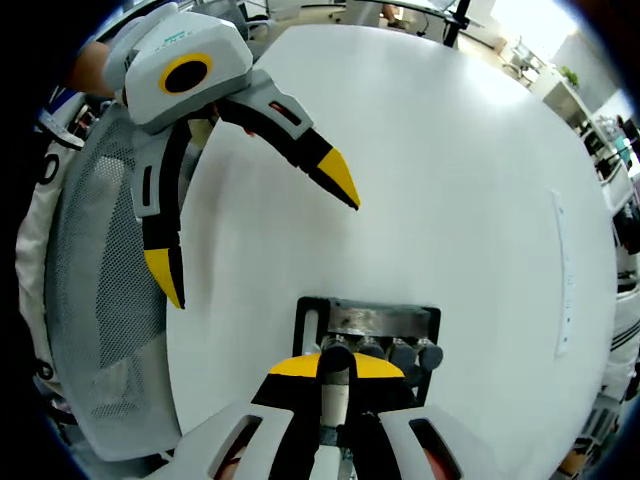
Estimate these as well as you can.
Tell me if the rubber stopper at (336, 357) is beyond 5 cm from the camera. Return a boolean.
True
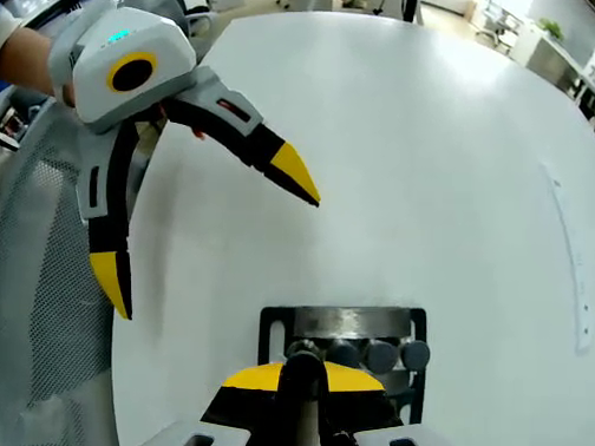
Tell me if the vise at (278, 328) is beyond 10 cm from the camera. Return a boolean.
True
